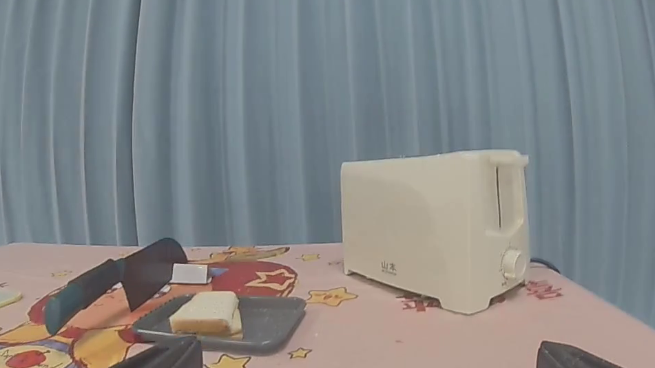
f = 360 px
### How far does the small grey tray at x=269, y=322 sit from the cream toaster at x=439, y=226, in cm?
19.2 centimetres

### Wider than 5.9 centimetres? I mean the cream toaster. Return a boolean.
true

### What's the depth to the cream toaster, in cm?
35.0 centimetres

